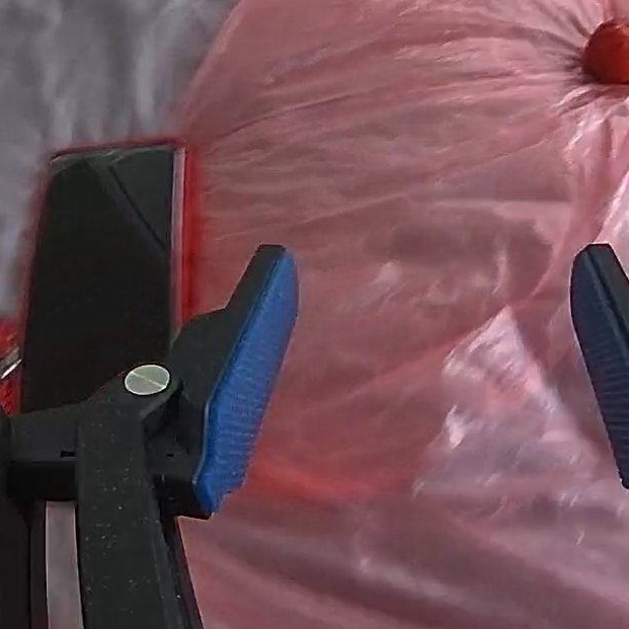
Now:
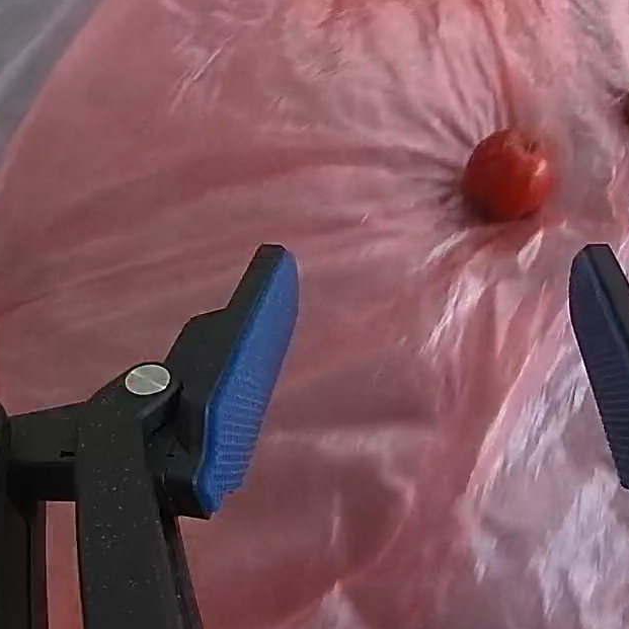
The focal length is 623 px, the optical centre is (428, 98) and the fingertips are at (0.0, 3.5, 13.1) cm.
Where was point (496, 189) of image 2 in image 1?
[608, 58]
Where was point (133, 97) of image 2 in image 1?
out of view
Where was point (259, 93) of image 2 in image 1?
out of view
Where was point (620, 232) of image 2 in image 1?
out of view
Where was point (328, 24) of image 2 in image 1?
out of view
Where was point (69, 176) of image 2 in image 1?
[286, 37]
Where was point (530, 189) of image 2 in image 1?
out of view
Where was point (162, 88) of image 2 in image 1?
out of view
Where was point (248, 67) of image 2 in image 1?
out of view
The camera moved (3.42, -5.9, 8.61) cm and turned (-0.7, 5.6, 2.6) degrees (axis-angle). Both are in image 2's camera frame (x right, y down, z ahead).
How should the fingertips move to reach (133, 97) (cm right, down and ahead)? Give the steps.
Same point in image 1: out of view, so can't triangulate
Depth: about 21.8 cm
Right of the camera: about -11.2 cm
Down from the camera: about 0.0 cm
From the fingertips = (right, down, depth) - fingertips = (-11.2, 0.0, 21.8) - (0.0, 3.5, 13.1) = (-11.2, -3.5, 8.7) cm
Between the fingers? no
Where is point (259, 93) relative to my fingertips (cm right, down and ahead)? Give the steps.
Same point in image 1: out of view, so can't triangulate
Depth: about 22.9 cm
Right of the camera = (x - centre x) * depth / focal length = (259 - 428) * 22.9 / 623 = -6.2 cm
Down from the camera = (y - centre y) * depth / focal length = (93 - 98) * 22.9 / 623 = -0.2 cm
From the fingertips = (right, down, depth) - fingertips = (-6.2, -0.2, 22.9) - (0.0, 3.5, 13.1) = (-6.2, -3.7, 9.8) cm
Between the fingers? no
